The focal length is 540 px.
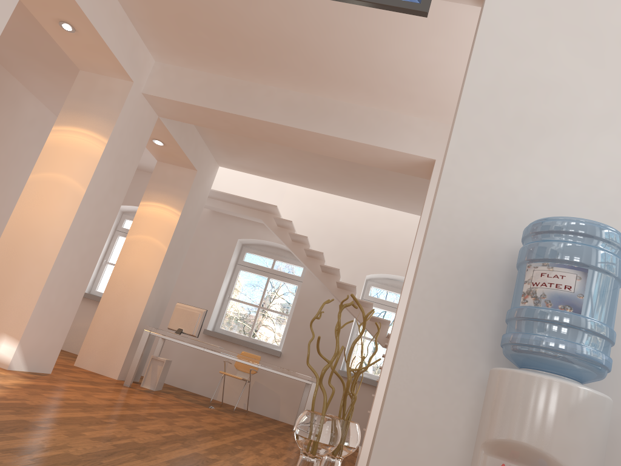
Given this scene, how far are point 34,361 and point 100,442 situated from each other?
2.48 m

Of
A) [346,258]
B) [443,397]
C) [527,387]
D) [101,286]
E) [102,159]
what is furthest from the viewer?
[101,286]

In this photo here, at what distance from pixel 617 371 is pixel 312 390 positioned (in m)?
4.75

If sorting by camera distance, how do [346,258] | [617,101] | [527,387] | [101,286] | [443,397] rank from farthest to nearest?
[101,286] > [346,258] > [617,101] > [443,397] > [527,387]

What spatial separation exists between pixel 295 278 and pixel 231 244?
1.25 m

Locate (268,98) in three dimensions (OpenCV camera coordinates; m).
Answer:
(-0.43, -1.39, 5.55)

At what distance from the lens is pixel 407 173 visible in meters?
5.66

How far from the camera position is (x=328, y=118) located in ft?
17.8

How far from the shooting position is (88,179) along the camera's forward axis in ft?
17.2

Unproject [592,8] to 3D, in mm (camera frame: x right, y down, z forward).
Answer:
(1416, -1127, 2704)

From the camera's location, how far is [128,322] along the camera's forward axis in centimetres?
707

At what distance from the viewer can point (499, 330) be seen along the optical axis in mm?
2279

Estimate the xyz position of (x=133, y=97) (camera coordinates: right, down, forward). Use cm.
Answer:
(-184, -141, 558)

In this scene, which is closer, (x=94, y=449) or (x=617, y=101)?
(x=617, y=101)

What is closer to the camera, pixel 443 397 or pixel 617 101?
pixel 443 397

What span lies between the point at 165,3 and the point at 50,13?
1.01 metres

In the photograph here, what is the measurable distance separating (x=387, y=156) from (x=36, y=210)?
347 cm

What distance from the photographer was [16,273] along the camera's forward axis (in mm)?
5008

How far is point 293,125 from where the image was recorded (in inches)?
214

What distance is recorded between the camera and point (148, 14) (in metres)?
5.00

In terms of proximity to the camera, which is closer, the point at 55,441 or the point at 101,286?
the point at 55,441

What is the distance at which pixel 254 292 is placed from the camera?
11.2m

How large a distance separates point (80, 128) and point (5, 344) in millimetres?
2181
